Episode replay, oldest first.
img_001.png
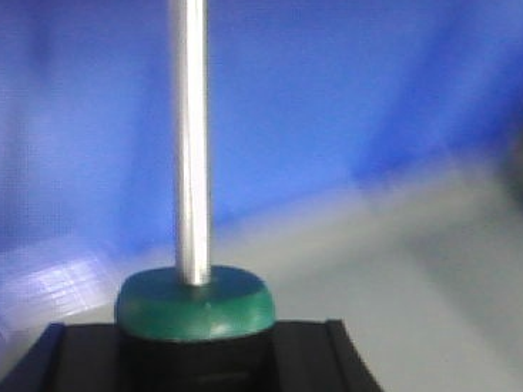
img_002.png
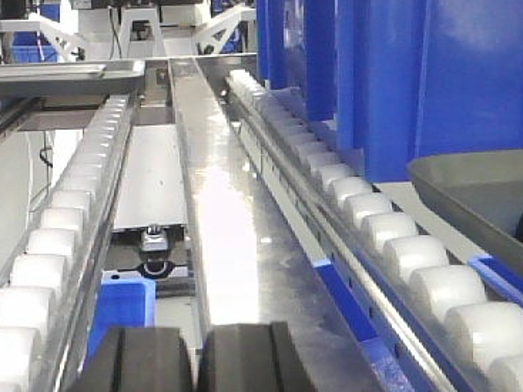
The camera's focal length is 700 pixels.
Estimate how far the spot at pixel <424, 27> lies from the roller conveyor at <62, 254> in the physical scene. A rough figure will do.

22 cm

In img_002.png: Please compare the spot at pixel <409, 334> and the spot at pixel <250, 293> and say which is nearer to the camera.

the spot at pixel <250, 293>

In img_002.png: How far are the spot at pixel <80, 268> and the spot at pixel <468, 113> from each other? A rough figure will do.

23 cm

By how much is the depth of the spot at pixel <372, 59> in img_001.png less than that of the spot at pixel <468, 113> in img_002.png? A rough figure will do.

11 cm

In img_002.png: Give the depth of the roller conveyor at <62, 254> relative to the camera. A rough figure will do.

31 cm

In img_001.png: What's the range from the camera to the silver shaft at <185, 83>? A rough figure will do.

11 cm

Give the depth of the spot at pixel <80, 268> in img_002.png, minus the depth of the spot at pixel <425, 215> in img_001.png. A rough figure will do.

-5 cm

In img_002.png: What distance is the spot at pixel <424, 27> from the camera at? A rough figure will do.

38 cm

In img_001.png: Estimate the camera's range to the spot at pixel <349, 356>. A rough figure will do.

11 cm

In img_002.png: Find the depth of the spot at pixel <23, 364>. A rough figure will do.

22 cm

